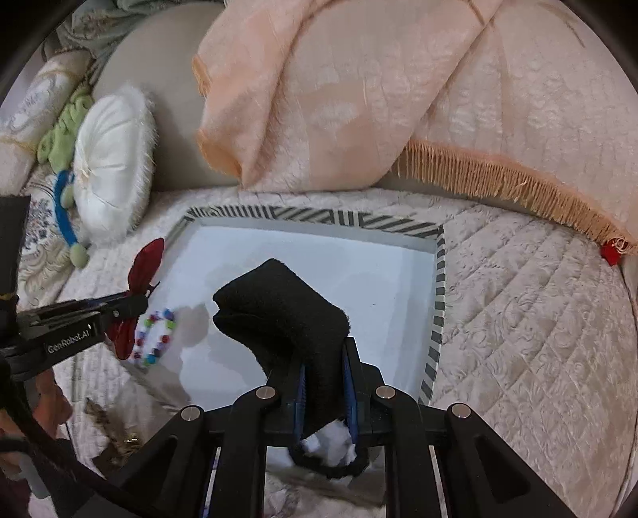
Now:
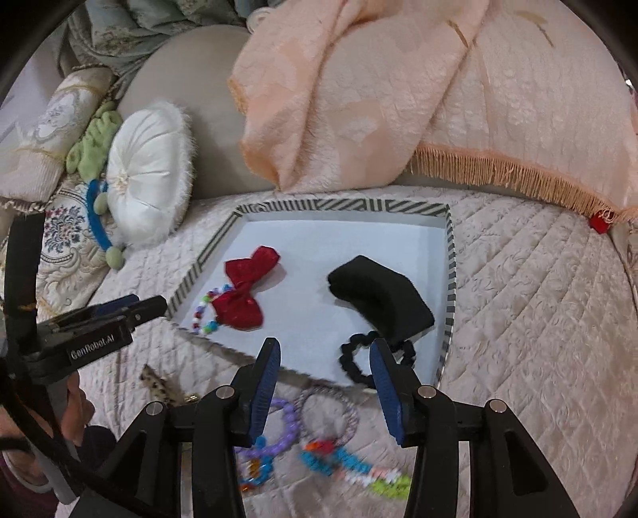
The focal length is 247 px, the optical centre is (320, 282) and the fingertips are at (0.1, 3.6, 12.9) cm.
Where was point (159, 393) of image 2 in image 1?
[105, 424]
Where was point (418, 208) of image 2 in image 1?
[401, 226]
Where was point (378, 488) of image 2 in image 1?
out of view
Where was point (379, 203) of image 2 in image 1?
[350, 216]
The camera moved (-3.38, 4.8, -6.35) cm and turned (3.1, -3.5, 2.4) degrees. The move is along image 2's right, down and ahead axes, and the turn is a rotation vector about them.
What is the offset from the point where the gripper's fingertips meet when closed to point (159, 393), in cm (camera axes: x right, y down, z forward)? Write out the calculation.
Match in image 1: (105, 424)
Lens distortion: too large to triangulate
Depth ≈ 21.3 cm
Right of the camera ≈ -18.1 cm
Down from the camera ≈ 12.4 cm
From the fingertips = (right, down, depth) − fingertips = (-18.1, 12.4, 21.3) − (0.1, 3.6, 12.9) = (-18.2, 8.8, 8.4) cm
Would closing now pinch that exact spot? no
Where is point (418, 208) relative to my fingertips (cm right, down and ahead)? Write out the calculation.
Match in image 1: (401, 226)
Lens distortion: too large to triangulate
Depth ≈ 28.1 cm
Right of the camera ≈ 12.2 cm
Down from the camera ≈ -9.2 cm
From the fingertips = (right, down, depth) − fingertips = (12.2, -9.2, 28.1) − (0.1, 3.6, 12.9) = (12.1, -12.8, 15.2) cm
Would closing now pinch that exact spot? no
